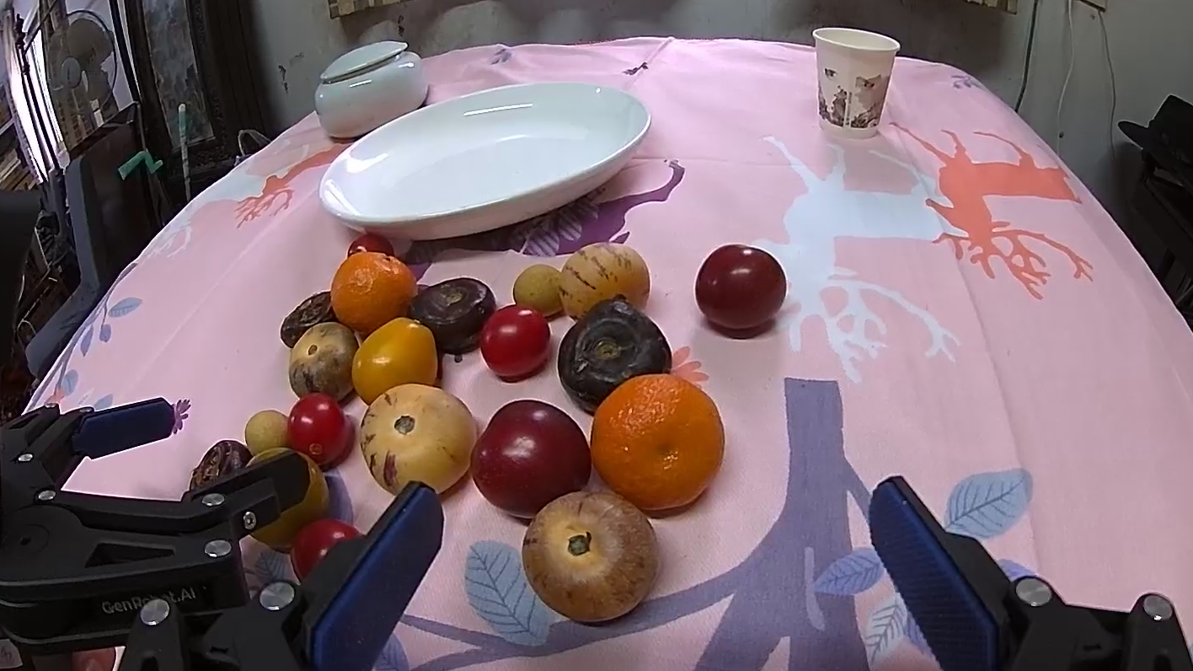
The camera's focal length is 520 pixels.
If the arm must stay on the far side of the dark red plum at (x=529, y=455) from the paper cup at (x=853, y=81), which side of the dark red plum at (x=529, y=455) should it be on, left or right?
left
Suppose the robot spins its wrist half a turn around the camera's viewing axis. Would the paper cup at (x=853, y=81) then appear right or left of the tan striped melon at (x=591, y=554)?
left
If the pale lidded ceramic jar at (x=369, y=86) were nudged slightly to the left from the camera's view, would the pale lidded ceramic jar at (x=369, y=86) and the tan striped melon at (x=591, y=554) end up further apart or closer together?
further apart
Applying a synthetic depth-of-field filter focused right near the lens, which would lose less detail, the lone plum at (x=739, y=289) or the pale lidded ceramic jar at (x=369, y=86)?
the lone plum
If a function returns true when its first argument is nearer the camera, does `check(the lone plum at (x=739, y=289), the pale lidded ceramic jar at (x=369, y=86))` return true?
yes
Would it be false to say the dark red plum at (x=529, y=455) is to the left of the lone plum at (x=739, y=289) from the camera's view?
no
